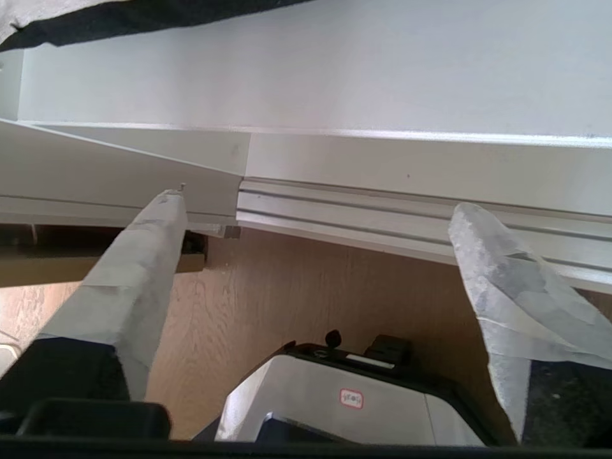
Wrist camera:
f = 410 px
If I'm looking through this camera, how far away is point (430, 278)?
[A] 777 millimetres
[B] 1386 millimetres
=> A
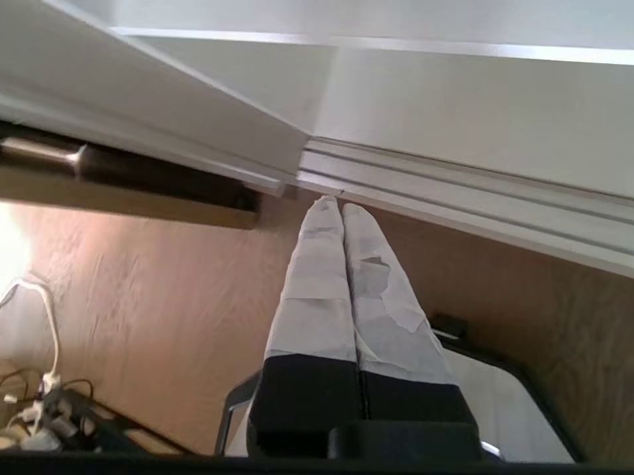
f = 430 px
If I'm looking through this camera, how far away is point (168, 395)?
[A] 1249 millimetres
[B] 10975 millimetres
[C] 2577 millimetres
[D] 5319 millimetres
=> A
